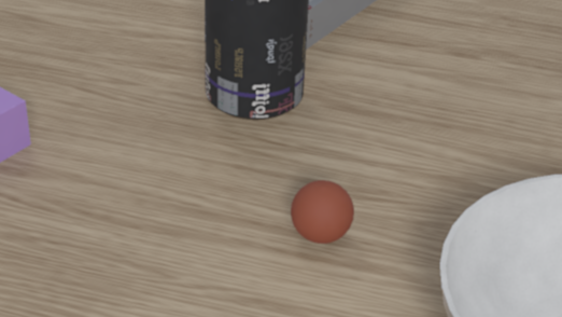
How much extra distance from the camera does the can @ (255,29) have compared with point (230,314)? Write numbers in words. eleven centimetres
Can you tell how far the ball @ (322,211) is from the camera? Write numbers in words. sixty-six centimetres
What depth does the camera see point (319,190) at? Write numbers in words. sixty-seven centimetres
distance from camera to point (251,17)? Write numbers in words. seventy-four centimetres
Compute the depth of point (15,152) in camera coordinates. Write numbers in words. seventy-five centimetres
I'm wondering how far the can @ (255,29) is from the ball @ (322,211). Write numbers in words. fifteen centimetres
